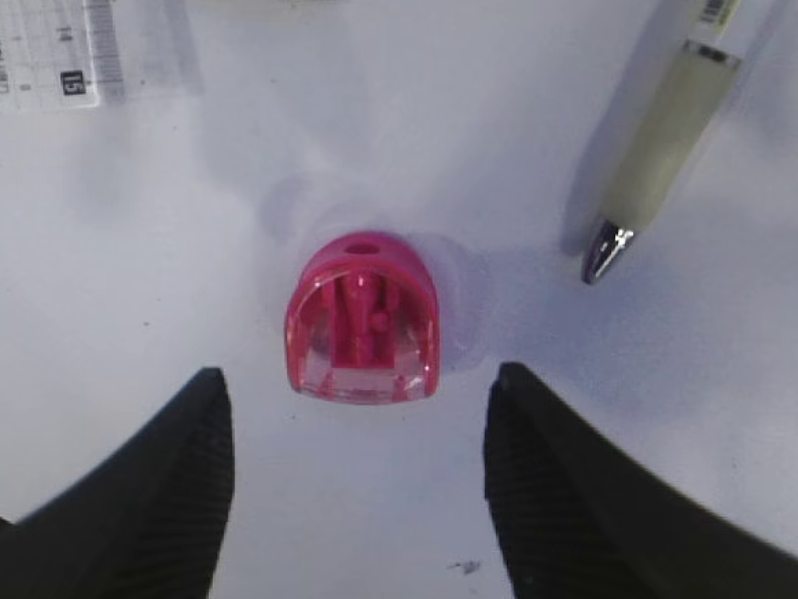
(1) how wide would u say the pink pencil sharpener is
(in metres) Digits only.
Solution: 0.035
